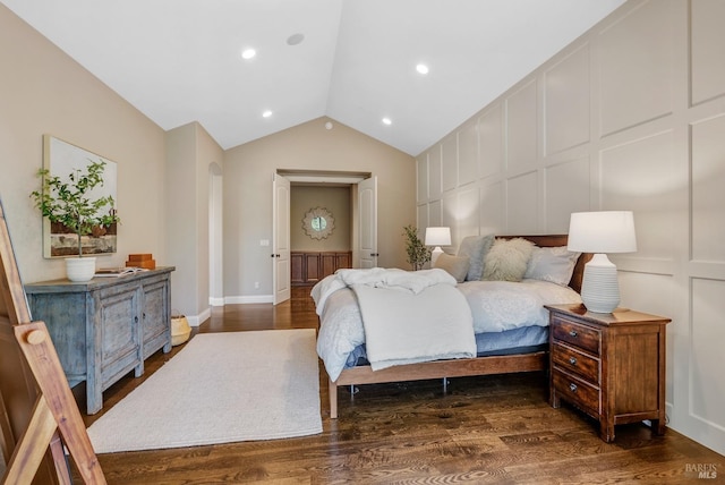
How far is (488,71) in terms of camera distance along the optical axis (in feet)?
11.6

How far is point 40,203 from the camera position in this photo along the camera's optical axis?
7.77 feet

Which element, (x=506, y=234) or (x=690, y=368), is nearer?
(x=690, y=368)

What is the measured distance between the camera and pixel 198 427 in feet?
6.72

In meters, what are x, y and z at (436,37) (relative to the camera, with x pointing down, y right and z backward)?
(-2.03, 0.74, -3.32)

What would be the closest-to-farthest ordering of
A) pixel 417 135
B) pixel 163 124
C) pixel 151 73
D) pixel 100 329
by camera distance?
1. pixel 100 329
2. pixel 151 73
3. pixel 163 124
4. pixel 417 135

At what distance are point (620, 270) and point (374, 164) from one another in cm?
462

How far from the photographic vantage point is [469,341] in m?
2.28

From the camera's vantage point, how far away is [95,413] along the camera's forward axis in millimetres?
2244

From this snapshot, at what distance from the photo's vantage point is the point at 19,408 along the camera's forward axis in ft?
3.06

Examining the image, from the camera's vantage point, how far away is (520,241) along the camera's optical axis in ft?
10.3

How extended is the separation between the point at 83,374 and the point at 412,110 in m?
4.67

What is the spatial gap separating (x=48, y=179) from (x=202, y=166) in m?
2.41

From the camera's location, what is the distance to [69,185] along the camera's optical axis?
2662mm

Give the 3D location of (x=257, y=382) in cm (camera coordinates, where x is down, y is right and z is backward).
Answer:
(112, -84, -269)

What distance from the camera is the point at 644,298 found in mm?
2254

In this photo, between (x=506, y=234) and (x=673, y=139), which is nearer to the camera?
(x=673, y=139)

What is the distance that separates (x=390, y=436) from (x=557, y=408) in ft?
4.00

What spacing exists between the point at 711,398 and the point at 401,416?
5.76 ft

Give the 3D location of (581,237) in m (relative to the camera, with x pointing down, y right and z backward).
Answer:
(-0.03, 1.38, -2.11)

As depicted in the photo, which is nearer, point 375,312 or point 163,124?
point 375,312

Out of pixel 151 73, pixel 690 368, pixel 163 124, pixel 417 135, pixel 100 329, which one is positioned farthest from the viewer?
pixel 417 135

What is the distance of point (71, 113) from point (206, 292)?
293 centimetres
